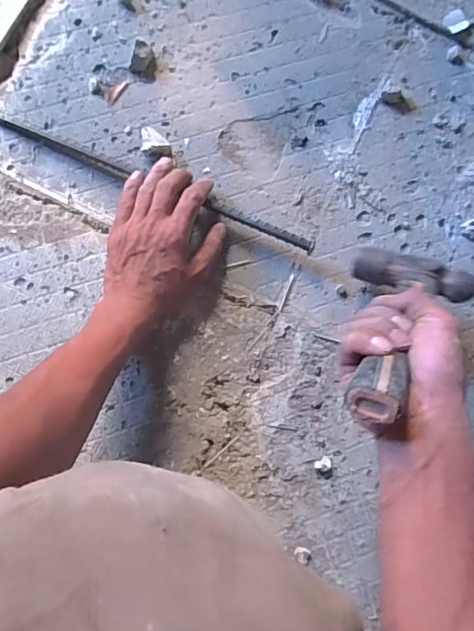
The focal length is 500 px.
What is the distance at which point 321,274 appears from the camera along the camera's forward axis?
1.808ft

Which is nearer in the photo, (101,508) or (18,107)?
(101,508)

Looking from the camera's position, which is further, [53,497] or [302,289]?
[302,289]

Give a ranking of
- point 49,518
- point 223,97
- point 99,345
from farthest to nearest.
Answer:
1. point 223,97
2. point 99,345
3. point 49,518

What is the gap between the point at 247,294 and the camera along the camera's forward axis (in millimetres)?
539

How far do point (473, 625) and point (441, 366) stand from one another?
0.487ft

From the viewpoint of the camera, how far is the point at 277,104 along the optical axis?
0.570 metres

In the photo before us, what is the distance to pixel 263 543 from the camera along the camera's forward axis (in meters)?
0.146

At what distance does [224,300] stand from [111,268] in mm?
122

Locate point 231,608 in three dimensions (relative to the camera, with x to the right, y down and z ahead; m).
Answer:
(-0.001, 0.067, 0.115)

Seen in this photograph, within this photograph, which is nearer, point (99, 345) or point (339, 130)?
point (99, 345)

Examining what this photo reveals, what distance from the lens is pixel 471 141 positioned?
593 mm

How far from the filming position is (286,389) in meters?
0.531

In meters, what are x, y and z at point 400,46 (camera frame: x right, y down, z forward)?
(0.194, -0.319, 0.597)

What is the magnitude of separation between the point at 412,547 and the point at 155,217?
1.145 ft

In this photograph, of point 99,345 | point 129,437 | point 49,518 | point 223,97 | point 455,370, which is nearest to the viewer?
point 49,518

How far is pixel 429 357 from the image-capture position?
1.123ft

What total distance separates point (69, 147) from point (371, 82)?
35.4 cm

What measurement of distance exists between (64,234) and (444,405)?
0.398 m

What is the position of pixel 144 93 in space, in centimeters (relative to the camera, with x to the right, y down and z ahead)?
(-10.3, -24.7, 55.0)

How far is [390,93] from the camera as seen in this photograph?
0.574m

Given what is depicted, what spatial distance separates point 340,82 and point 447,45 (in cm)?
14.2

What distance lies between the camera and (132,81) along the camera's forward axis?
0.550 m
